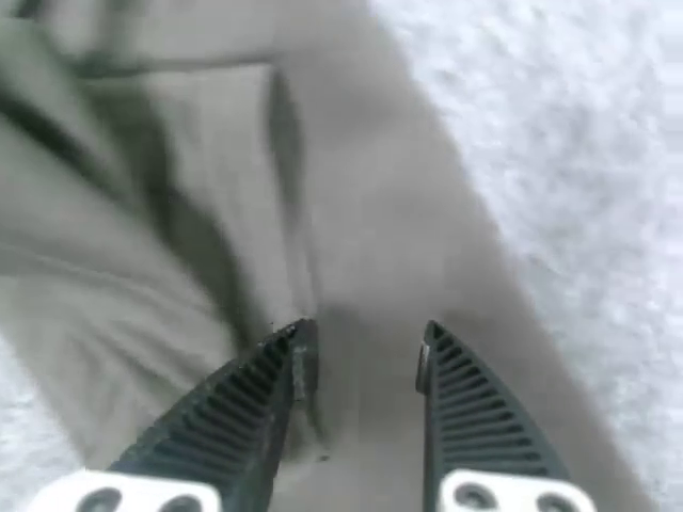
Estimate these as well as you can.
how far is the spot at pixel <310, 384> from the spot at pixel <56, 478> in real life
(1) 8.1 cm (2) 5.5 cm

1

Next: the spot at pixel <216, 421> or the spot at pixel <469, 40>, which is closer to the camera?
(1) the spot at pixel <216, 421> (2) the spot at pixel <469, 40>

1

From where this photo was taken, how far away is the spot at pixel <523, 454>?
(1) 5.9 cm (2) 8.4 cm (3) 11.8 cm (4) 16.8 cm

2

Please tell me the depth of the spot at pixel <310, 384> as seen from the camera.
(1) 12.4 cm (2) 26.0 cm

1

